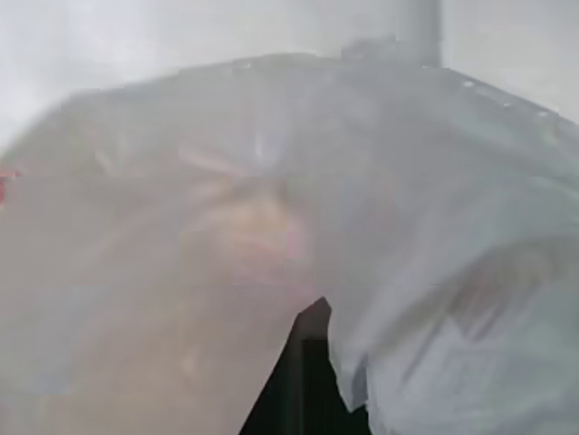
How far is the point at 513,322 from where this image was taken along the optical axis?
0.207 feet

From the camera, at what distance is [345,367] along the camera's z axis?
68 mm

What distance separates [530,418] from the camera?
0.059 metres

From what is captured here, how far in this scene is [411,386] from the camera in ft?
0.208

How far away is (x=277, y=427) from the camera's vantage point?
6.5cm

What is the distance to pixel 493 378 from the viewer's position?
61 millimetres
